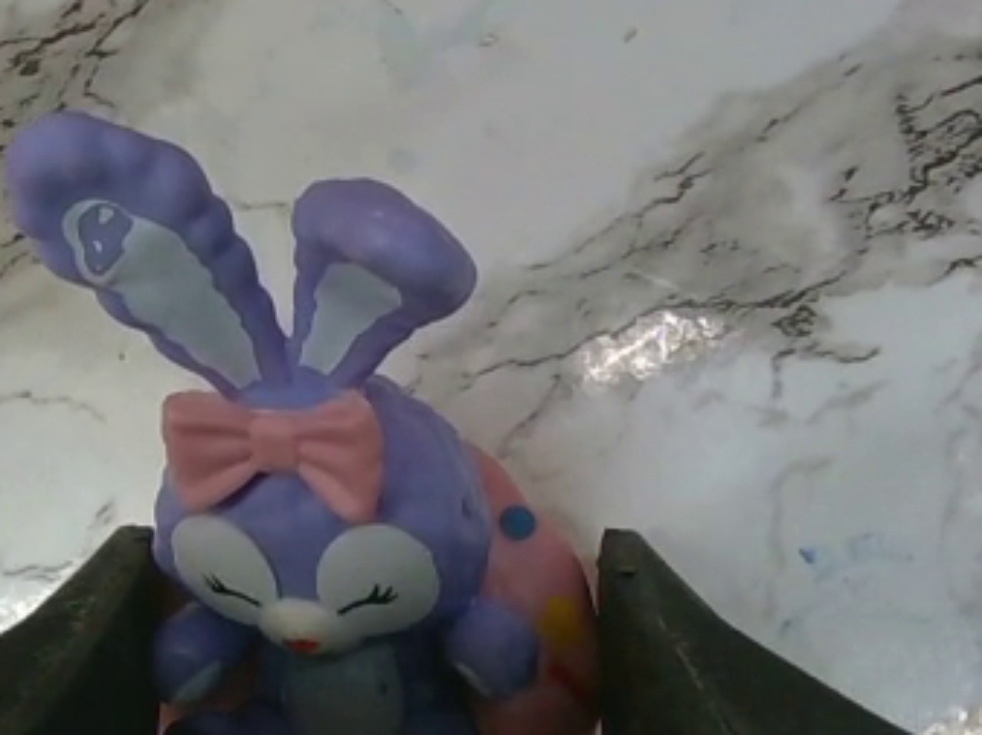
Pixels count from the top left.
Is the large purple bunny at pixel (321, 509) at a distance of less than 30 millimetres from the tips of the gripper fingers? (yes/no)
No.
